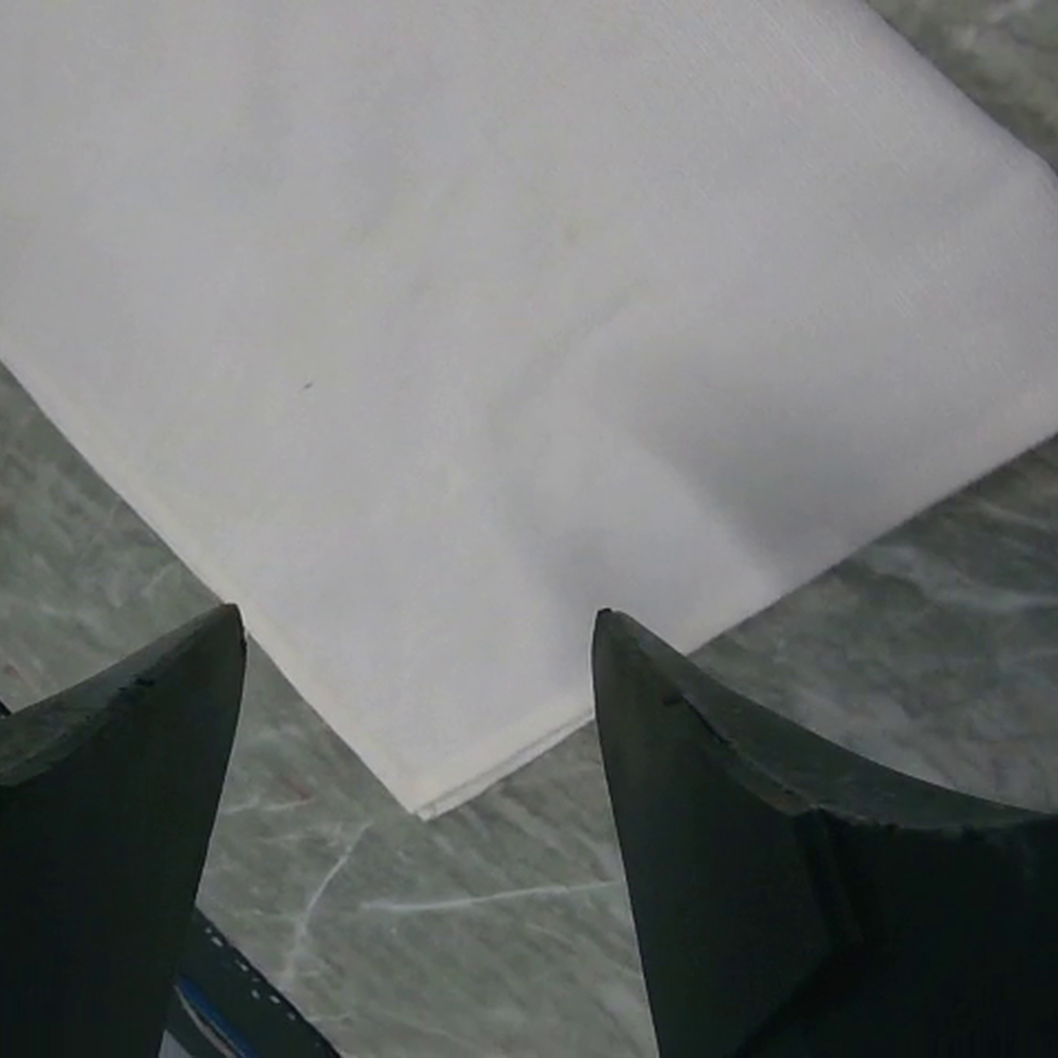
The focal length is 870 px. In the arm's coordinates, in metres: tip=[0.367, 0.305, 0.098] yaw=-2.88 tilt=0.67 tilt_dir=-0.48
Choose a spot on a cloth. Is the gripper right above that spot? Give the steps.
Cloth: pixel (474, 325)
Spot straight below the gripper: (591, 479)
Error right in the image ≈ -0.031 m
Error up in the image ≈ 0.034 m
Image right, in the arm's axes = (cos(yaw), sin(yaw)) = (cos(-2.88), sin(-2.88)) = (-0.966, -0.259)
Image up, in the arm's axes = (-sin(yaw), cos(yaw)) = (0.259, -0.966)
Move = error right × image right + error up × image up = -0.031 × (-0.966, -0.259) + 0.034 × (0.259, -0.966) = (0.039, -0.025) m
Target = tip + move = (0.367, 0.305) + (0.039, -0.025) = (0.406, 0.280) m
Distance to move = √(0.039² + (-0.025)²) = 0.046 m
Lined up (within 0.02 m)? 0.046 ≥ 0.02, so no
